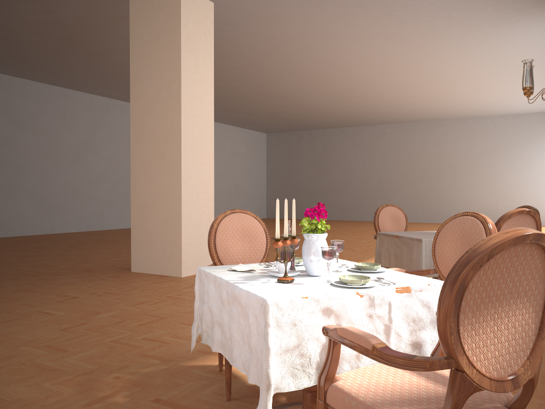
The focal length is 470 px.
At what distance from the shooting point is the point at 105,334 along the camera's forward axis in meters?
3.44

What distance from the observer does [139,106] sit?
6.20 m

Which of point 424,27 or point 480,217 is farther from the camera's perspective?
point 424,27

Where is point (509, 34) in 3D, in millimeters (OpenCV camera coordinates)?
(4371, -3231, 8700)

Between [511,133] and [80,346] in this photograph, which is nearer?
[80,346]

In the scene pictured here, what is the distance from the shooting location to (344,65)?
10763 mm

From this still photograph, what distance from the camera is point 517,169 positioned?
17.0 meters

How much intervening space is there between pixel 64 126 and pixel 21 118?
123cm

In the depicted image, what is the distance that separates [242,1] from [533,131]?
533 inches

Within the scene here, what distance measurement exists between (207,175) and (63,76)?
754cm

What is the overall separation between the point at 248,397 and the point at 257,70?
32.0 ft

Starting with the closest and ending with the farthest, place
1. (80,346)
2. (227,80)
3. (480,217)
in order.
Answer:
(480,217) < (80,346) < (227,80)

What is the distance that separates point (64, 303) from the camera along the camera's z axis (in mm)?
4427

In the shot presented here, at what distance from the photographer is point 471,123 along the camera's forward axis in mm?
17711

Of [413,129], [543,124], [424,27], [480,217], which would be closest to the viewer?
[480,217]

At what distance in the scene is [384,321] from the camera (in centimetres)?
170

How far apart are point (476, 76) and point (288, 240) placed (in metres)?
11.6

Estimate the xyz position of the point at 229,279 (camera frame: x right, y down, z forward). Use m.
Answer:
(-0.17, 0.27, 1.87)

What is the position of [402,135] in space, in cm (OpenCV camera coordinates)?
(523, -301, 1905)

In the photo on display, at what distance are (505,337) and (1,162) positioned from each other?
1273 cm

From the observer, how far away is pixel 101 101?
46.3ft

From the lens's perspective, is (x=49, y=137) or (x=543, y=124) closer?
(x=49, y=137)

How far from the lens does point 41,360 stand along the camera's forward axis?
290 centimetres
